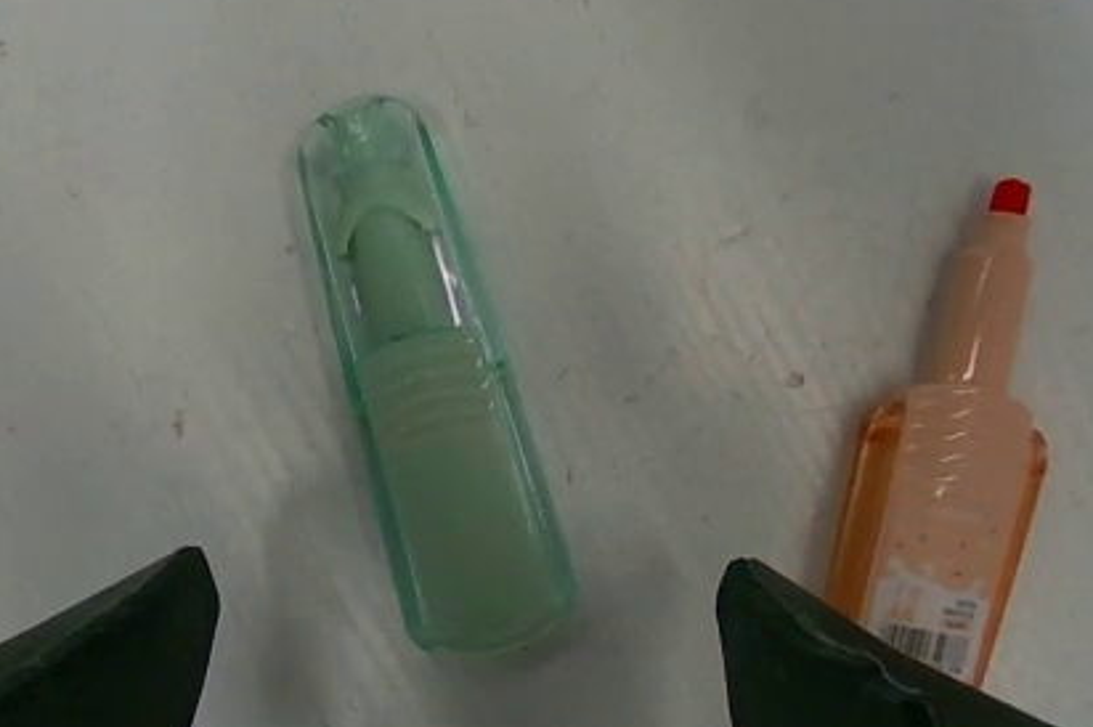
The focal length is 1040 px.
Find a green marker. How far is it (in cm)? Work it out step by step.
Position in the image: (481, 561)
Edge pixels: (364, 99), (501, 647)
Span in pixels = √((501 - 364)² + (647 - 99)²) = 565 px
Physical span ≈ 8.6 cm
Depth = focal length × physical span / span in pixels = 1040 × 8.6 / 565 = 15.8 cm
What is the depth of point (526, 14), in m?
0.159
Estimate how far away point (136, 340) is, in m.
0.169
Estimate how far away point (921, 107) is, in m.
0.156
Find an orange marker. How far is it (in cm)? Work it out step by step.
Position in the image: (951, 460)
Edge pixels: (887, 400), (1045, 446)
Span in pixels = √((1045 - 887)² + (446 - 400)²) = 165 px
Physical span ≈ 2.4 cm
Depth = focal length × physical span / span in pixels = 1040 × 2.4 / 165 = 15.1 cm
